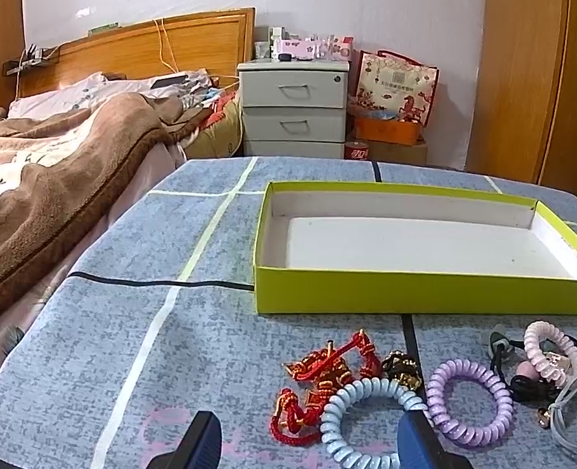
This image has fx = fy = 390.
does the camera sit more than 2000 millimetres from pixel (207, 154)
True or false? Answer: false
I need to know: is pixel (558, 41) nearer the camera than pixel (220, 234) is? True or false? Answer: false
Calculate the distance from pixel (467, 428) to pixel (284, 166). Answer in a sentence. Answer: Taking depth into account, pixel (467, 428) and pixel (284, 166) are 389 millimetres apart.
How far away does pixel (467, 428) sit from the point where this was shot? Answer in a sentence. Answer: As far as I can tell, pixel (467, 428) is 155 millimetres from the camera.
Is pixel (249, 178) nearer the camera than pixel (33, 121), or is it the reverse? Answer in a sentence. Answer: Of pixel (249, 178) and pixel (33, 121), the lower depth value goes to pixel (249, 178).
Give me the direct distance from pixel (558, 41) to pixel (220, 234). Answer in a sentence. Answer: The Euclidean distance from pixel (558, 41) to pixel (220, 234) measures 1120 millimetres.
